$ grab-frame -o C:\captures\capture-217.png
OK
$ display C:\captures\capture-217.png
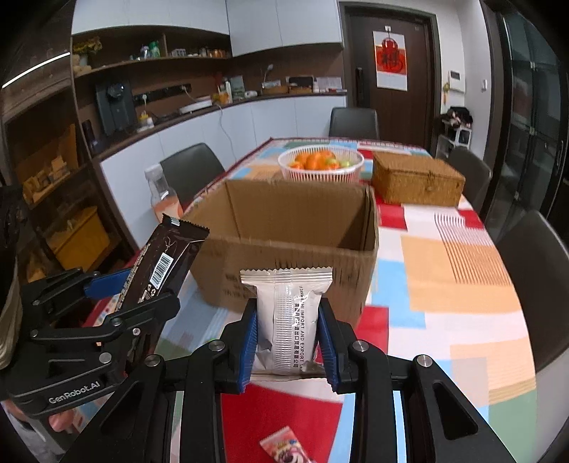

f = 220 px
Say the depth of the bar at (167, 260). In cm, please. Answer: Approx. 13.9 cm
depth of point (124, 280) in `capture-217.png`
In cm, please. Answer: Approx. 14.0 cm
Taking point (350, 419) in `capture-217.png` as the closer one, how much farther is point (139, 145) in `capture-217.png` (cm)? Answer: Approx. 64.2 cm
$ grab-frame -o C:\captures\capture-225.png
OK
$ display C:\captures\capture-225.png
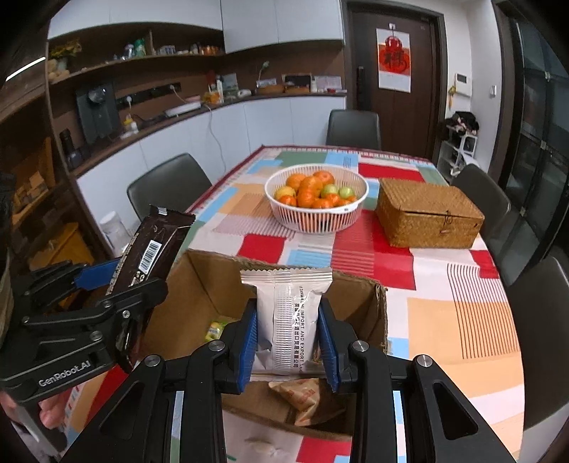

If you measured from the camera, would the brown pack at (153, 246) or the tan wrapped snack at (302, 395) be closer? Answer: The brown pack
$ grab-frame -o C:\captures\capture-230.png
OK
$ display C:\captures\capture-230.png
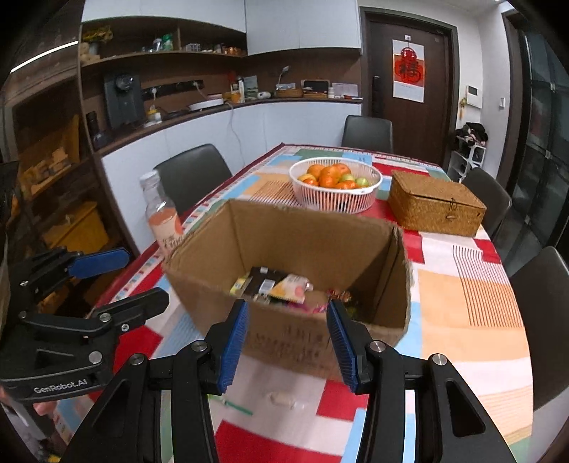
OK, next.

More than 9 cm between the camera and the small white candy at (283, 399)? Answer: Yep
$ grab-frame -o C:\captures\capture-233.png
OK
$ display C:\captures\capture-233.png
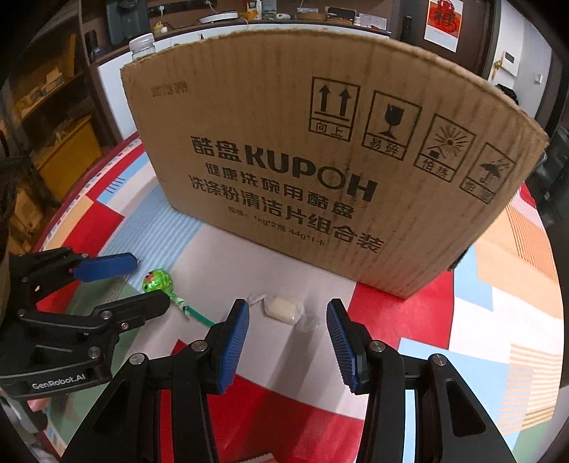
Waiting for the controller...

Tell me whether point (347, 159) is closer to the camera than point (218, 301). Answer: Yep
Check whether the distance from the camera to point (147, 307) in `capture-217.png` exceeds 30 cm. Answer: Nope
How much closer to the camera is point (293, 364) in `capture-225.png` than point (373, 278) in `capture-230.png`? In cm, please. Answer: 20.1 cm
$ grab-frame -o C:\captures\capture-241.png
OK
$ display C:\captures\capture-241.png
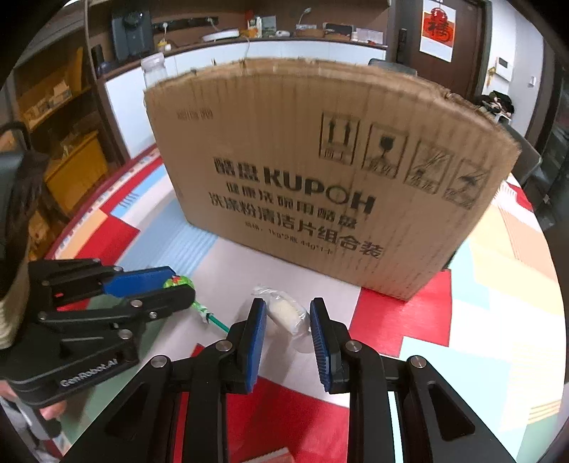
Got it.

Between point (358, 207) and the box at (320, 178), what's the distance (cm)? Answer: Approx. 2.5 cm
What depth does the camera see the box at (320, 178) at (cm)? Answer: Approx. 10.9 cm
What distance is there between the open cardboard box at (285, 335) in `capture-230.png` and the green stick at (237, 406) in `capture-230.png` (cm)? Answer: Approx. 14.1 cm
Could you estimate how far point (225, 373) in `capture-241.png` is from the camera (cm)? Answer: Approx. 6.6 cm
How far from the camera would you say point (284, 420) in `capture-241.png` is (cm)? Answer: Approx. 11.6 cm
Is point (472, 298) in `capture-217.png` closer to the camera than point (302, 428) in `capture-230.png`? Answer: Nope
